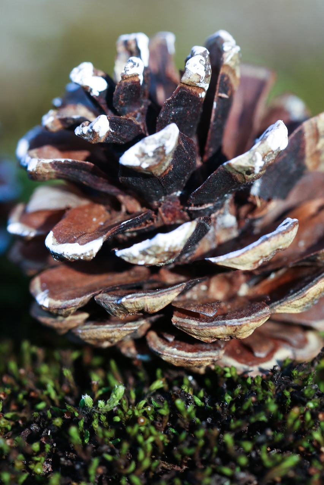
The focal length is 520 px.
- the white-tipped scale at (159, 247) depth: 8.0 centimeters
